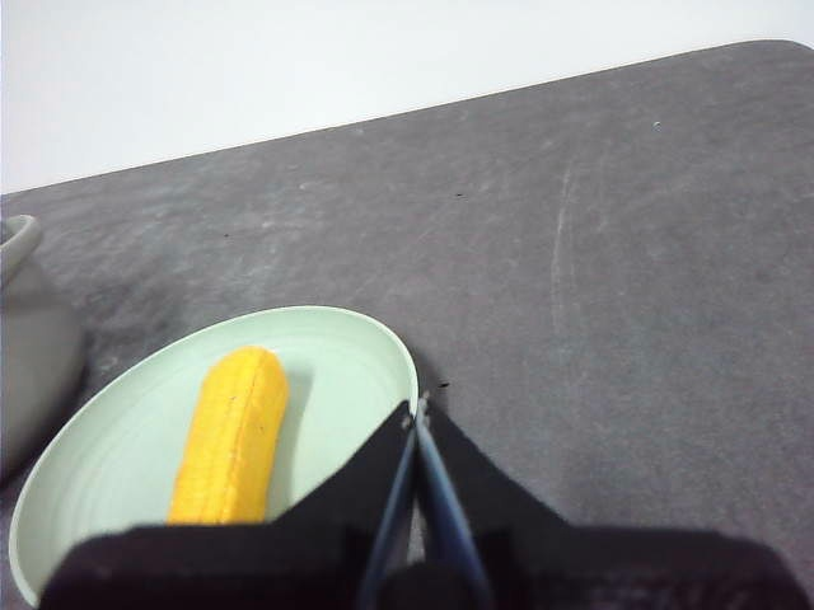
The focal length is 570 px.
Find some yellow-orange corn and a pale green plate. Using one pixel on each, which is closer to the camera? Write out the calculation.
Yellow-orange corn: pixel (233, 439), depth ≈ 25.7 cm
Pale green plate: pixel (102, 470), depth ≈ 30.7 cm
Comparison: 25.7 < 30.7
Closer: yellow-orange corn
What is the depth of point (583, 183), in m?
0.471
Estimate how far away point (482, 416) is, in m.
0.288
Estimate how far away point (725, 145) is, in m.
0.469
